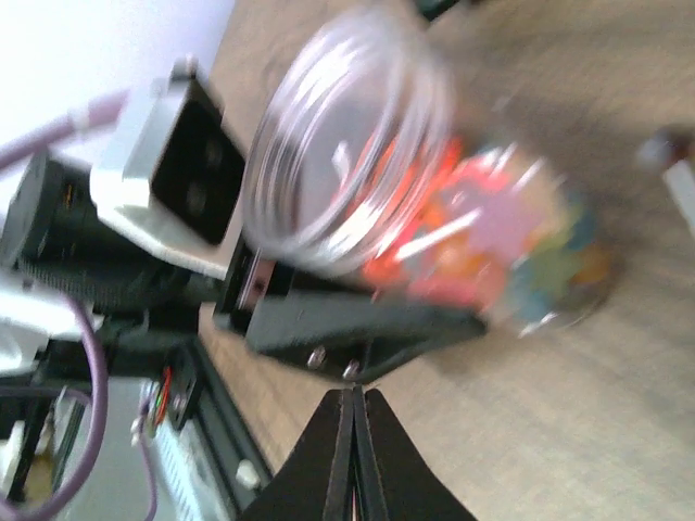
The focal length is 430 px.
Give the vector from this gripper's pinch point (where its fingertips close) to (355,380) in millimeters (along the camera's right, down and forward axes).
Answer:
(3, 17, 85)

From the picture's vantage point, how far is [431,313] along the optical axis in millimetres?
131

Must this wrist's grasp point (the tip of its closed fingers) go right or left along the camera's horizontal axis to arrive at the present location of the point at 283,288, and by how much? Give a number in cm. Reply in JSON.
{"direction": "left", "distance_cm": 2.7}

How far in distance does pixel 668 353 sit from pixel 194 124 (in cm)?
17.3

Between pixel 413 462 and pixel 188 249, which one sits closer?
pixel 413 462

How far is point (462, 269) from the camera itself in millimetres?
128

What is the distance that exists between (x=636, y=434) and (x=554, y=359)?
0.117 ft

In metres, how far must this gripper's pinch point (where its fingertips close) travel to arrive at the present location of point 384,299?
0.049

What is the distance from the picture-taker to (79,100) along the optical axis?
0.600 meters

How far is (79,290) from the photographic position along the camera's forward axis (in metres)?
0.201

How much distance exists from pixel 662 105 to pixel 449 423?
157 millimetres

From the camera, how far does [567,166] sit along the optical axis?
0.592ft

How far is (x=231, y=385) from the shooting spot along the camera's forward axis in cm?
36.8

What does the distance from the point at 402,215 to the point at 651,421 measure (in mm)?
113

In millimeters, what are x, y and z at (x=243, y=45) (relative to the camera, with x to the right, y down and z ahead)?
(-131, -277, 541)

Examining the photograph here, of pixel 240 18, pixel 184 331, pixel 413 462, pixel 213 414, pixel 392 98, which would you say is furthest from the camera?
pixel 240 18

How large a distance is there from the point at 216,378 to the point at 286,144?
315 millimetres

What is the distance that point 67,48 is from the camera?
0.573 meters

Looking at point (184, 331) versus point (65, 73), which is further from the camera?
point (65, 73)

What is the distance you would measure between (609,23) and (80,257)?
0.839ft

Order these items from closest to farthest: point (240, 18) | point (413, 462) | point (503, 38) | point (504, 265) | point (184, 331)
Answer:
1. point (413, 462)
2. point (504, 265)
3. point (503, 38)
4. point (184, 331)
5. point (240, 18)

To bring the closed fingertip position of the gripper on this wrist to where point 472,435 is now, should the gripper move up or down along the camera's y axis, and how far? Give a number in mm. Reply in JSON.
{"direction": "down", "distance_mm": 43}

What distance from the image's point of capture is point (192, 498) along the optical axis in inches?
14.61

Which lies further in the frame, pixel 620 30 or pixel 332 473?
pixel 620 30

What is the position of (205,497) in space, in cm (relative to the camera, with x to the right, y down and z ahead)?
(-11.7, 20.0, 35.3)

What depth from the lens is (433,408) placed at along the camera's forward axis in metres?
0.205

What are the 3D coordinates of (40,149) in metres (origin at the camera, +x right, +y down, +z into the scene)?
(-0.117, -0.043, 0.162)
